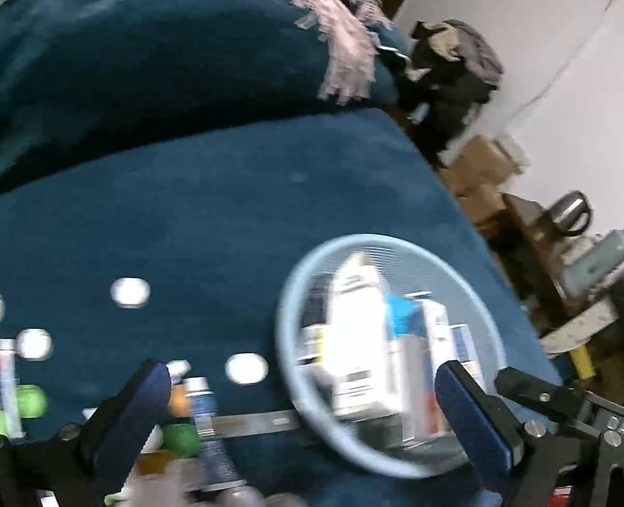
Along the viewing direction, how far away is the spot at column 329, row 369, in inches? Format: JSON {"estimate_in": 8.9}
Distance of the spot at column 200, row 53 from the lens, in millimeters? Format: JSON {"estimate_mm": 370}
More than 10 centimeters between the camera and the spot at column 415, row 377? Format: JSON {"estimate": true}
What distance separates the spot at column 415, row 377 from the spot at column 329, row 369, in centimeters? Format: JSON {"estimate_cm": 7.5}
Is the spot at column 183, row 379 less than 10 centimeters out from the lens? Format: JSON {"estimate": false}
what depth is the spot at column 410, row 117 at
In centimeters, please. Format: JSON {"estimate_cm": 152.0}
